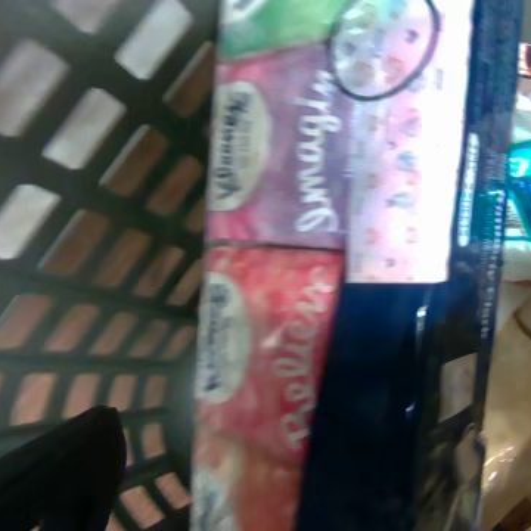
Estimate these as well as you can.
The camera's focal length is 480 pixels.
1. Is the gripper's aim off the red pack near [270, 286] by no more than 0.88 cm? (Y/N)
N
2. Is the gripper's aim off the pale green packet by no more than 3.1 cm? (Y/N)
N
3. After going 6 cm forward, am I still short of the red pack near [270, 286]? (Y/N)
N
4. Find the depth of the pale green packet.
~12.3 cm
